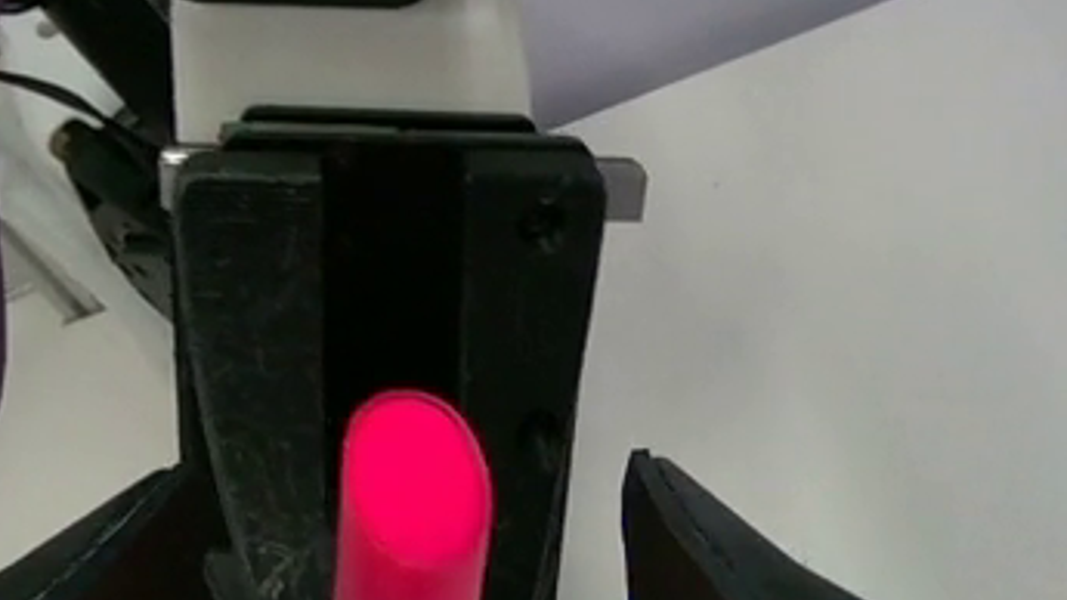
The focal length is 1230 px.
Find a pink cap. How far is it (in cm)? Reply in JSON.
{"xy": [409, 471], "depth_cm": 12.6}
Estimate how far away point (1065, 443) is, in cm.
44.8
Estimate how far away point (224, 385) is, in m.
0.180
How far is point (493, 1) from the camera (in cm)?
19.8
